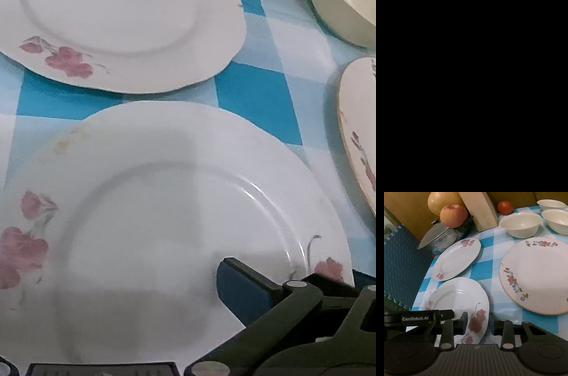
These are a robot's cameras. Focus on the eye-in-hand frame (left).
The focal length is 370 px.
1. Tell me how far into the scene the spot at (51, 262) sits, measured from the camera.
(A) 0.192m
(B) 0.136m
B
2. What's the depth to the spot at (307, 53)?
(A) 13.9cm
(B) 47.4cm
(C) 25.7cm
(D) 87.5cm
C
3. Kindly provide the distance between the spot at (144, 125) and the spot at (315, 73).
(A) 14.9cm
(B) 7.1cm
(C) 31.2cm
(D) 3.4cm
A
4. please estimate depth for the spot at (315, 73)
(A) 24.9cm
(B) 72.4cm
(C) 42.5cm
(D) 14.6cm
A
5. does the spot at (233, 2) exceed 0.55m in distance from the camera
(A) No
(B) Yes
A
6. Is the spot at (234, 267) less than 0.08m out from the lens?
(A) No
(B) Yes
A
